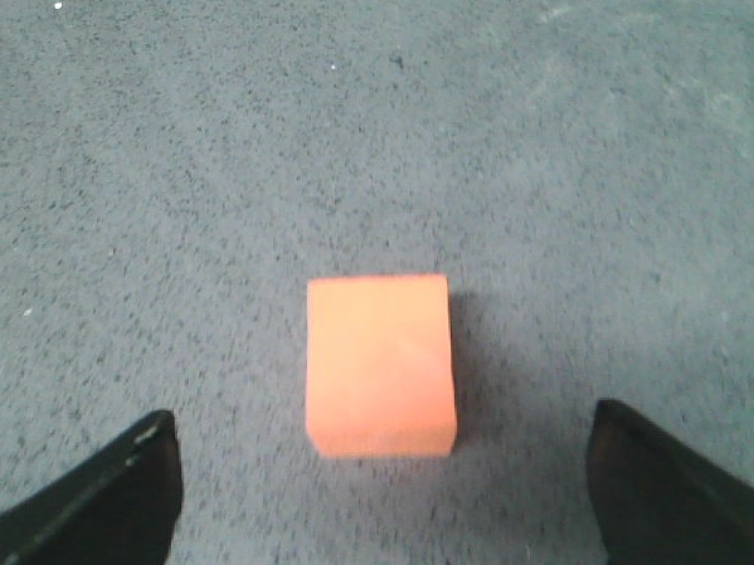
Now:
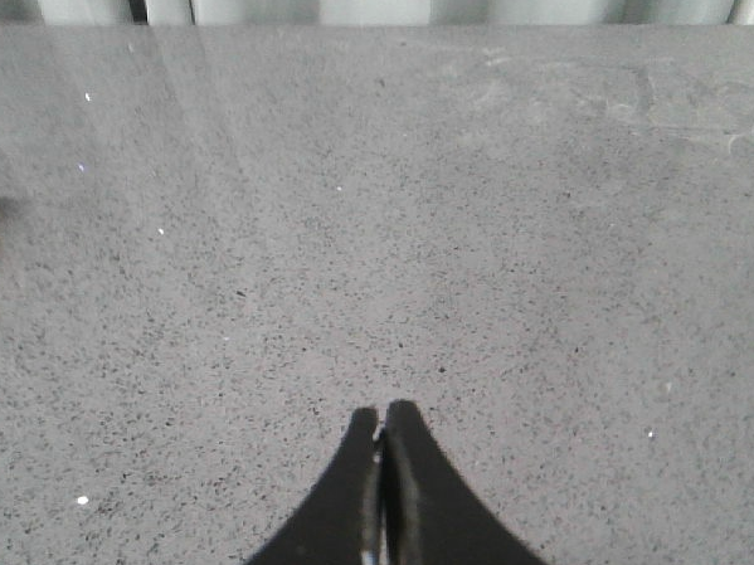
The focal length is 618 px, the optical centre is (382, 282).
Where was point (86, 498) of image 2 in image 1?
out of view
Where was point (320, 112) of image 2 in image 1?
[319, 124]
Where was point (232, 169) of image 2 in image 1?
[210, 239]
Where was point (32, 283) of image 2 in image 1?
out of view
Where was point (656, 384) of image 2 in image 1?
out of view
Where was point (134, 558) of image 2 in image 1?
out of view
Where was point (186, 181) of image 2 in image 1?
[152, 266]
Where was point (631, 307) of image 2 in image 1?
hidden
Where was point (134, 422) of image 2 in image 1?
out of view
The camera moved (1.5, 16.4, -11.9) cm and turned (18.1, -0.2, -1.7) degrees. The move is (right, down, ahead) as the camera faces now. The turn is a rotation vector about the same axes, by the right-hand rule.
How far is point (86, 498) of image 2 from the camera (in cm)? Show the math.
Match in image 1: out of view, so can't triangulate
Depth ~ 27.5 cm
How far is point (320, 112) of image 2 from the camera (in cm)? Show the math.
Match in image 1: (319, 124)
Lens distortion: small
With the camera's turn undone = (319, 124) rotated by (-18.1, 0.2, 1.7) degrees = (325, 321)
Shift in y = 321 - 112 = 209 px
Pixels from centre = 321 - 282 = 39 px
Depth = (focal length * move down - pixels from centre * move ahead) / shift = (618 * 16.4 - 39 * (-11.9)) / 209 = (10135.2 - (-464.1)) / 209 = 10599.3 / 209 = 50.7 cm
